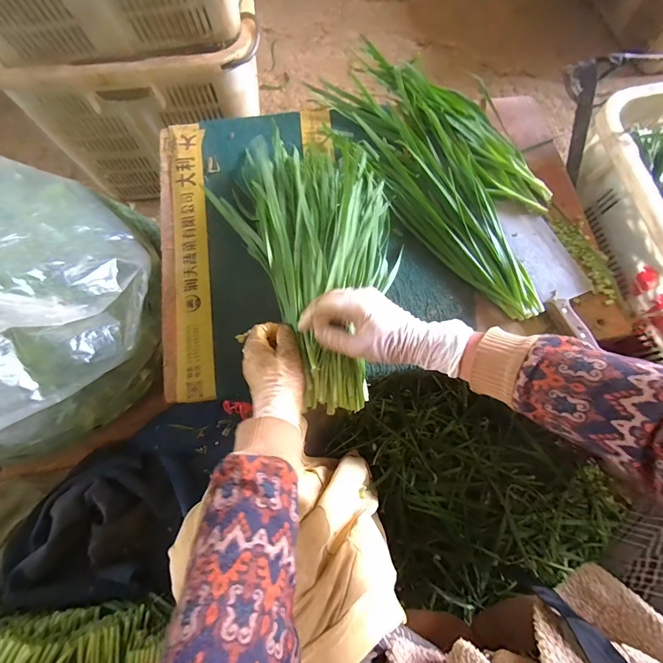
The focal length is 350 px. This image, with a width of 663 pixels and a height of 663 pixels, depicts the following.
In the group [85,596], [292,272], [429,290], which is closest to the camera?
[292,272]

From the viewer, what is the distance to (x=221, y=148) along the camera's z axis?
590mm

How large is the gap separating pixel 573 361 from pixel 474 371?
76 mm

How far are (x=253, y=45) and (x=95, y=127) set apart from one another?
0.354m

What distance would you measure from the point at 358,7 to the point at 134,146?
3.171 feet

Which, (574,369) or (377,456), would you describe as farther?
(377,456)

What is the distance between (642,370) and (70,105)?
2.960ft

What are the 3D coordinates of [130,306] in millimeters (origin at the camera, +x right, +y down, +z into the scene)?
(-286, -35, 493)

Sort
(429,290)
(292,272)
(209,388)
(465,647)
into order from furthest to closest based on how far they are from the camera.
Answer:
(429,290) > (209,388) > (292,272) > (465,647)

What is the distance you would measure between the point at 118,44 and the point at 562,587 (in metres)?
0.989

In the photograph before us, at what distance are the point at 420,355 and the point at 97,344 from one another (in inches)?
16.68

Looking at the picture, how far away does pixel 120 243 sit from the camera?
53.3 centimetres

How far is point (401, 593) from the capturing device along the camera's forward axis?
0.658 meters

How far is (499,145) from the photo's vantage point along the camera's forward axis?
571mm

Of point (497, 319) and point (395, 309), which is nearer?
point (395, 309)

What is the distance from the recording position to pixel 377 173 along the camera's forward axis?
560 millimetres

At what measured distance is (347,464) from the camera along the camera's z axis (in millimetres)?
552

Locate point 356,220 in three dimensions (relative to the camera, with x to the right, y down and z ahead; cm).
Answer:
(3.4, -14.9, 46.7)

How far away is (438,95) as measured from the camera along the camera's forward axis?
1.981ft

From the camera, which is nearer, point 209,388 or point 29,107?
point 209,388

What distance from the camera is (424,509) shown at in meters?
0.641

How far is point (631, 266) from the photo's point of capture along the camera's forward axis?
573mm

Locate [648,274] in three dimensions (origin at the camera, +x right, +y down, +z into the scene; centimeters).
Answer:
(50.2, -9.1, 54.9)
